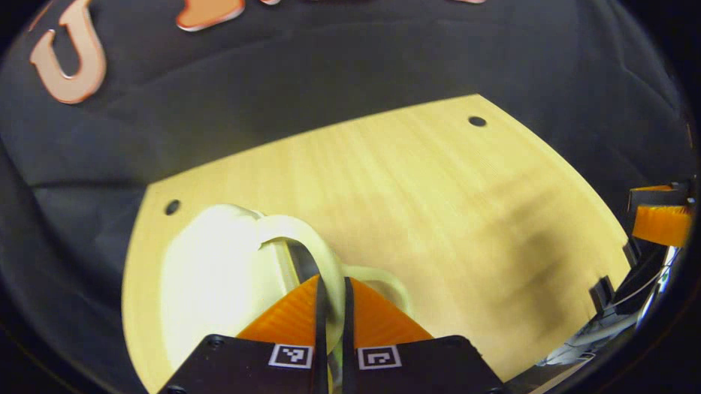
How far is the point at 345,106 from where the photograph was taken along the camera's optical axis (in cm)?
54.8

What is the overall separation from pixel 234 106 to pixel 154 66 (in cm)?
21.6

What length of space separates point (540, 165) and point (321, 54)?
545mm

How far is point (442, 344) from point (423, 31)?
0.572m

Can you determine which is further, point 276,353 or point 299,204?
point 299,204

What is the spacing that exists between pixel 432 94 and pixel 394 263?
482 mm

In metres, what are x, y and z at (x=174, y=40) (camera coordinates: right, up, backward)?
(-0.310, 0.310, -0.250)

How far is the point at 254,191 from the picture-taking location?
555 millimetres

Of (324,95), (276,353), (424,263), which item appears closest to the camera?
(276,353)

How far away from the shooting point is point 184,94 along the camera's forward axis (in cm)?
36.8

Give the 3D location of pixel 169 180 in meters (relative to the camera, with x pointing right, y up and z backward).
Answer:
(-0.598, 0.050, -0.632)

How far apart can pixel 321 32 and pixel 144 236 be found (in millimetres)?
742

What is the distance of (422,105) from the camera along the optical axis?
60.4 cm

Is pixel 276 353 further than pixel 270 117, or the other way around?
pixel 270 117

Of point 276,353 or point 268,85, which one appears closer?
point 276,353

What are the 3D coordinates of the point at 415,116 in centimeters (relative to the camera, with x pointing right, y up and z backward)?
(17.6, 23.7, -58.5)

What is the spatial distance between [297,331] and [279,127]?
558 millimetres

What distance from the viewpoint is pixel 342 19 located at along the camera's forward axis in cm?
33.8

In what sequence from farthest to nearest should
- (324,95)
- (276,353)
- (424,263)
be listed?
1. (324,95)
2. (424,263)
3. (276,353)

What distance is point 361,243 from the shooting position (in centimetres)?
43.8

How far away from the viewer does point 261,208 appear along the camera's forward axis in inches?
20.48

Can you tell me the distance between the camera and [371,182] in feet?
1.697

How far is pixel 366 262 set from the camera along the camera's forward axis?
1.349 ft
